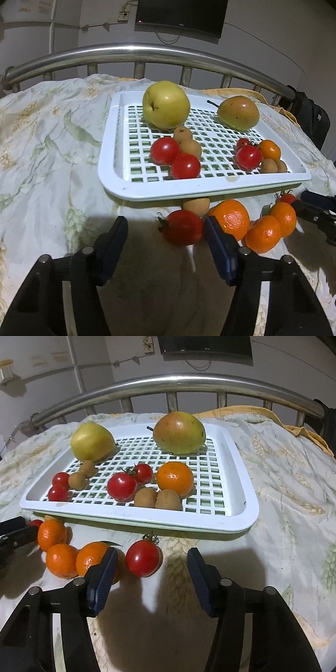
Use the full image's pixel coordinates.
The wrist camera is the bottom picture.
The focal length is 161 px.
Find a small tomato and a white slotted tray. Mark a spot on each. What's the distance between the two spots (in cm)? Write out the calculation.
Small tomato: pixel (143, 561), depth ≈ 12.3 cm
White slotted tray: pixel (237, 492), depth ≈ 15.4 cm
Difference across the image ≈ 11.6 cm
Depth difference = 15.4 − 12.3 = 3.1 cm
Straight-line distance = √(difference across the image² + depth difference²) = √(11.6² + 3.1²) = 12.0 cm
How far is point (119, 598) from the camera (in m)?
0.120
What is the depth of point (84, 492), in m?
0.212
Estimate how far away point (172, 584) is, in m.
0.124
